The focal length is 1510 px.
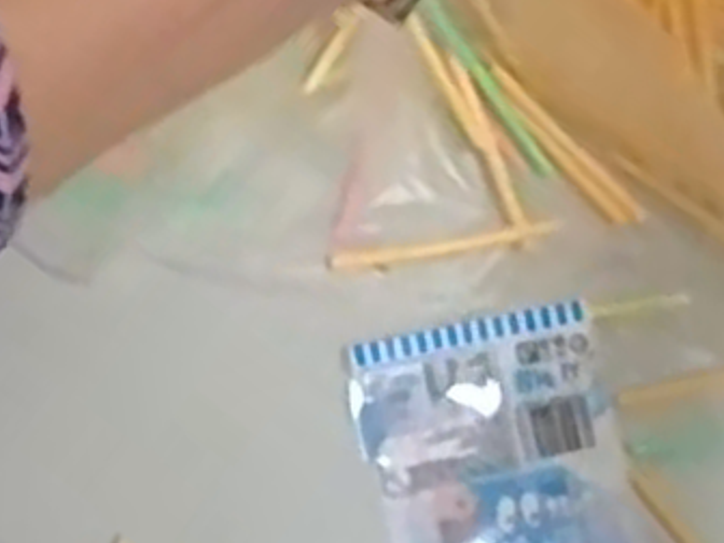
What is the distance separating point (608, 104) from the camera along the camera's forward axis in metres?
0.443

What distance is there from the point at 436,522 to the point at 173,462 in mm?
74

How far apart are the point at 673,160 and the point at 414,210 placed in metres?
0.076

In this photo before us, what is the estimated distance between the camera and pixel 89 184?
0.420 metres

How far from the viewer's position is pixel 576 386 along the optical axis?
0.421 metres

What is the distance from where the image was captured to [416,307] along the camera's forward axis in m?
0.424

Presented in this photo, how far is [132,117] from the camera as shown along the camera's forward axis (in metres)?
0.339

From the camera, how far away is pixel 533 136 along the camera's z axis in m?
0.442

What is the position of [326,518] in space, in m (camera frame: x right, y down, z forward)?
(-0.010, 0.067, 0.409)

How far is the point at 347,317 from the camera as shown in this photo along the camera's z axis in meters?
0.423

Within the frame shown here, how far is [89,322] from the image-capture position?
41.5cm

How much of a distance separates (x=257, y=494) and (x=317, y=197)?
0.086 meters

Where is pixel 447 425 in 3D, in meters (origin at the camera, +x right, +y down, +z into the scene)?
(0.023, 0.042, 0.417)

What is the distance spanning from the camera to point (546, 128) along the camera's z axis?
0.443 m

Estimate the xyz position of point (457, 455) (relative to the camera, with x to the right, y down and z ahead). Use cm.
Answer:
(2.6, 5.1, 41.6)

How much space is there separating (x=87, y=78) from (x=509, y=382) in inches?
6.27

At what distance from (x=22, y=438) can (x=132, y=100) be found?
0.385 feet

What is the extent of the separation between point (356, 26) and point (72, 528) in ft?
0.543
